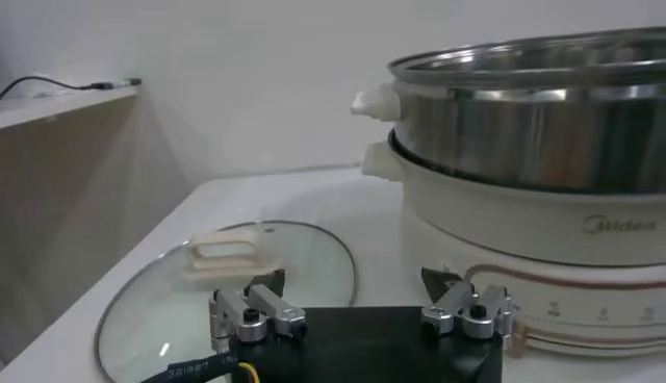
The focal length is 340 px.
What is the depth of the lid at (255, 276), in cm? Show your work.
Physical size ≈ 29.1 cm
Edges: (96, 334), (344, 244)
Size in the image = sqrt((344 - 96)^2 + (334 - 244)^2) = 264 px
Depth = focal length * physical size / size in the image = 340 * 29.1 / 264 = 37.5 cm
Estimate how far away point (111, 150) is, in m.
0.73
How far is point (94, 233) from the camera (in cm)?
82.0
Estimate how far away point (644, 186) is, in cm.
19.4
